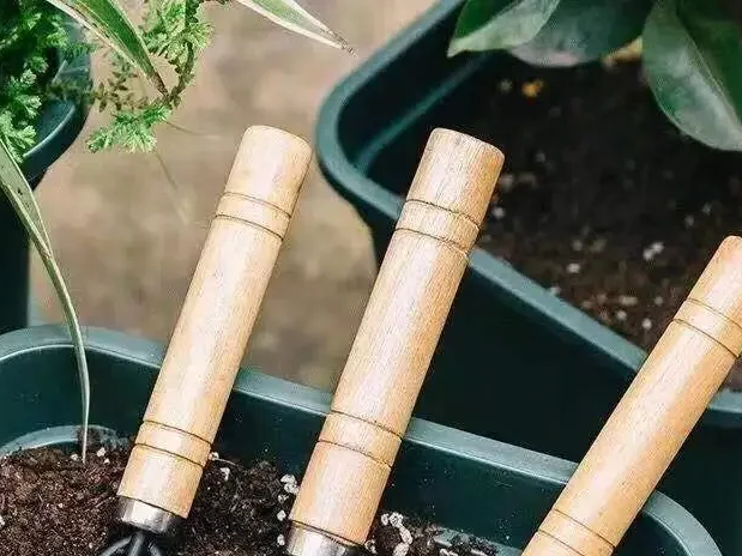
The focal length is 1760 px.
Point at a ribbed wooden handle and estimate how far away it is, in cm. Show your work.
Pixel: (398, 334)
Opposite edges: (326, 532), (470, 137)
Span in the image = √((470 - 326)² + (532 - 137)²) = 420 px
Physical span ≈ 11.0 cm
Depth = focal length · physical span / span in the image = 1760 · 11.0 / 420 = 46.1 cm
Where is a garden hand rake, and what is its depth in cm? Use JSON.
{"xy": [186, 405], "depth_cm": 46.1}
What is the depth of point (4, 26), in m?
0.49
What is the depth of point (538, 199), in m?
0.60
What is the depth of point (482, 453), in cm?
46.6
